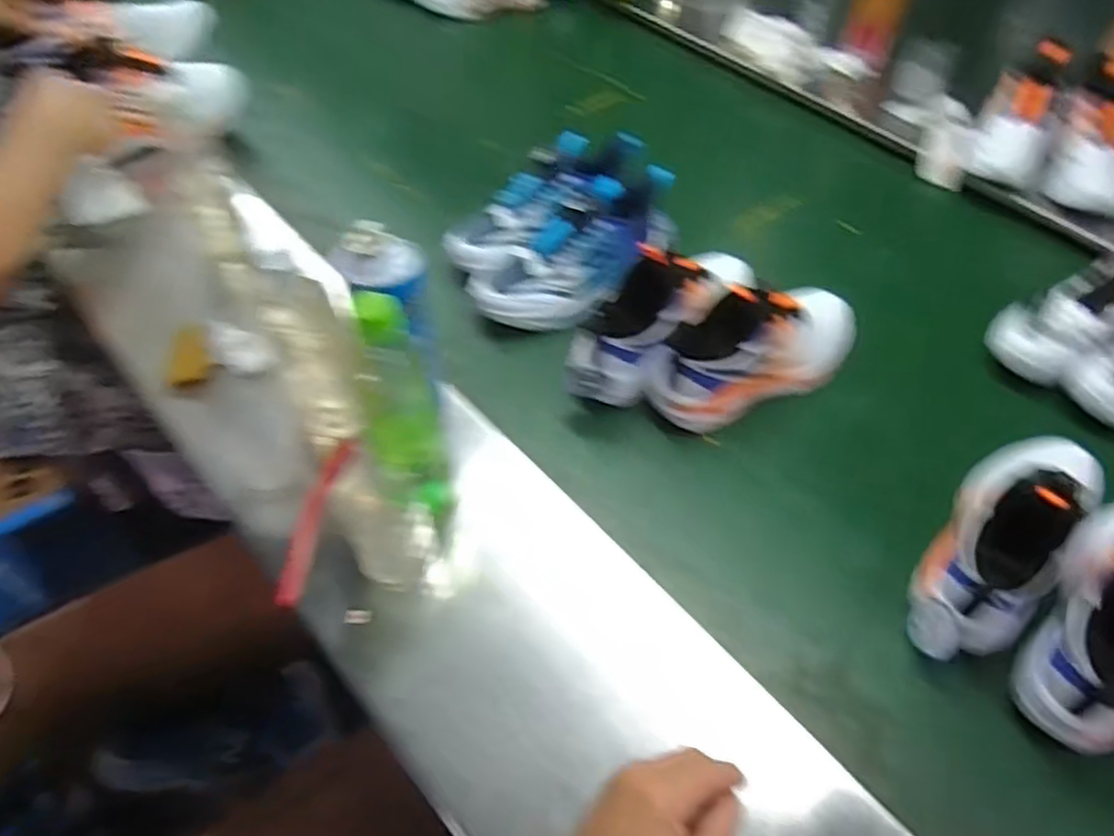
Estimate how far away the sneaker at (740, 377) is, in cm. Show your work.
Edges: (643, 395), (852, 308)
True span across the line of sight ≈ 23.6 cm
Span in the image = sqrt((852 - 643)^2 + (395 - 308)^2) = 226 px
Focal length ≈ 720 px
Depth = focal length * true span / span in the image = 720 * 23.6 / 226 = 75.2 cm
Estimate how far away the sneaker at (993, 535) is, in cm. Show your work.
Edges: (1061, 439), (934, 661)
True span across the line of sight ≈ 22.1 cm
Span in the image = sqrt((1061 - 934)^2 + (661 - 439)^2) = 256 px
Depth = focal length * true span / span in the image = 720 * 22.1 / 256 = 62.2 cm
